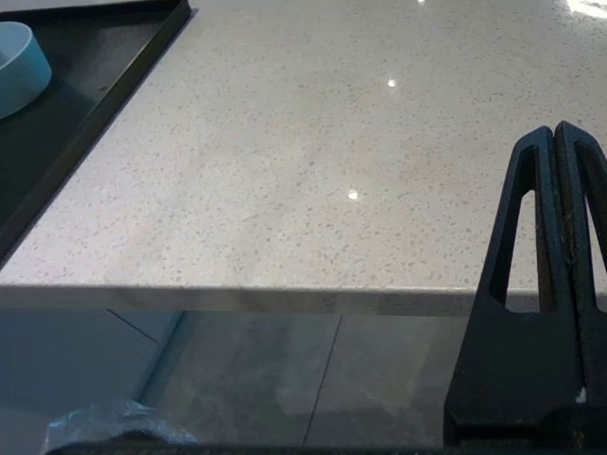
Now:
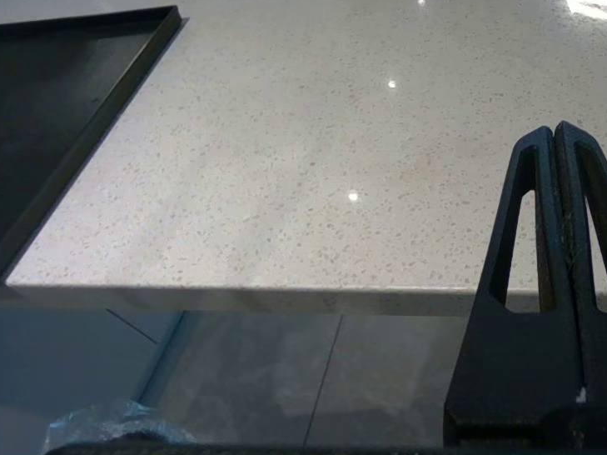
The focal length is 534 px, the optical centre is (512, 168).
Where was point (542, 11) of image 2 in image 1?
[542, 10]
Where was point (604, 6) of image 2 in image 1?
[604, 5]
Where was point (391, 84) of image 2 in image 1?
[391, 83]
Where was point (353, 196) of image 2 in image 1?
[352, 195]
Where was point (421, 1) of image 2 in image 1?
[421, 0]
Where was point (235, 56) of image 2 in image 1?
[234, 55]
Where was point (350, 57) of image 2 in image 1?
[350, 56]
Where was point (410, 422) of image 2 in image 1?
[410, 421]
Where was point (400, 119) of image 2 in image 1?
[400, 119]
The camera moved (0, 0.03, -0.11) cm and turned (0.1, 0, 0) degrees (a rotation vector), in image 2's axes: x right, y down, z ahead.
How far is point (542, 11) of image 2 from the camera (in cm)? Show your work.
Same point in image 1: (542, 10)
Lens distortion: small
Without the rotation = (542, 10) rotated by (-0.1, 0, 0) degrees = (542, 11)
Disparity in x = 542 - 542 = 0 px, too small to triangulate
Estimated depth ≈ 52.5 cm
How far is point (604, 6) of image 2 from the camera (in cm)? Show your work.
Same point in image 1: (604, 5)
Lens distortion: small
Without the rotation = (604, 5) rotated by (-0.1, 0, 0) degrees = (604, 6)
Disparity in x = 604 - 604 = 0 px, too small to triangulate
Estimated depth ≈ 52.0 cm
